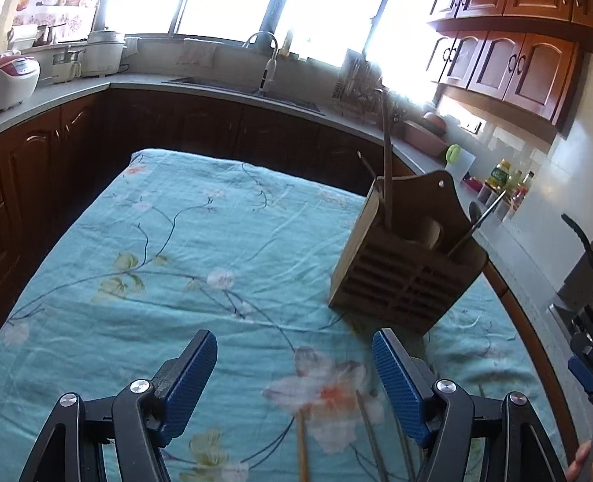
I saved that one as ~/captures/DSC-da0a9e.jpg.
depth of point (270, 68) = 1.326 meters.
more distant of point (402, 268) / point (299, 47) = Point (299, 47).
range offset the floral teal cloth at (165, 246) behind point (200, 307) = 0.049 meters.
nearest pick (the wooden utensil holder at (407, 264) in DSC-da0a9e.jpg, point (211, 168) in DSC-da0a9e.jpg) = The wooden utensil holder at (407, 264) in DSC-da0a9e.jpg.
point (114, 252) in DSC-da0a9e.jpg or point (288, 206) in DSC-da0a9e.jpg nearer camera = Point (114, 252) in DSC-da0a9e.jpg.
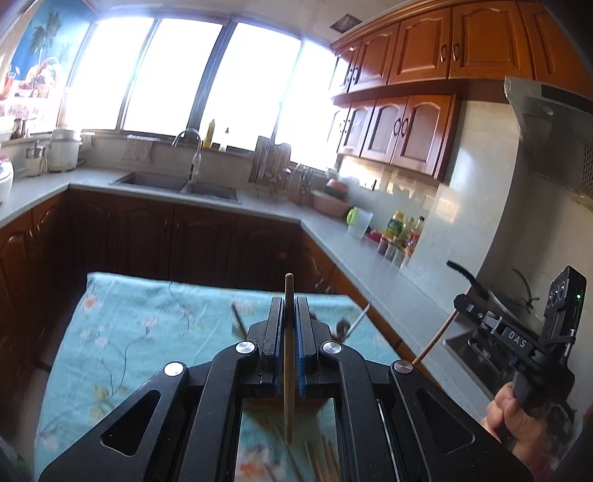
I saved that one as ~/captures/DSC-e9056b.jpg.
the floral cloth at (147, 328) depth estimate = 0.384 meters.
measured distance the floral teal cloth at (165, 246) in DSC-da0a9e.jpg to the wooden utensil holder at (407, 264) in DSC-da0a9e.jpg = 0.275 meters.
